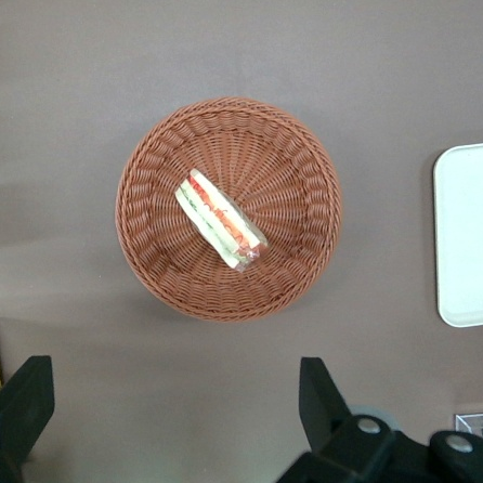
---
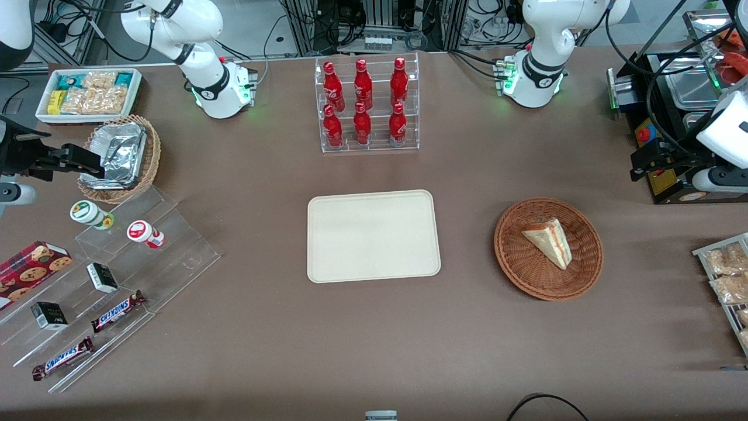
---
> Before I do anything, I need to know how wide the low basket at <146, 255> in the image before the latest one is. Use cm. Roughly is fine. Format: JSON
{"value_cm": 29}
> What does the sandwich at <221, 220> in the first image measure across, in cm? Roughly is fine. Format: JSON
{"value_cm": 5}
